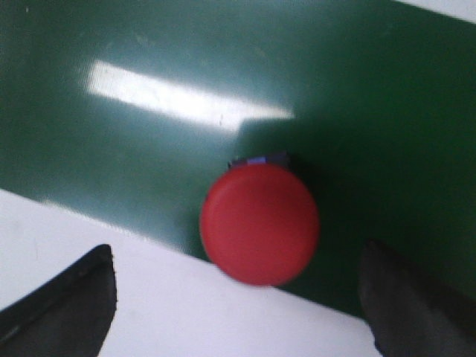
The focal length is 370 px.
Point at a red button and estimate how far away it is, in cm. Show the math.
Pixel: (260, 219)
Opposite edges: (259, 164), (259, 285)
Apparent size = 285 − 164 = 121 px
Physical size ≈ 4.0 cm
Depth = focal length × physical size / apparent size = 370 × 4.0 / 121 = 12.2 cm
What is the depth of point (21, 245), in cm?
28.6
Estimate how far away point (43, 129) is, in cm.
20.0
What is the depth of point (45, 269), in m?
0.285
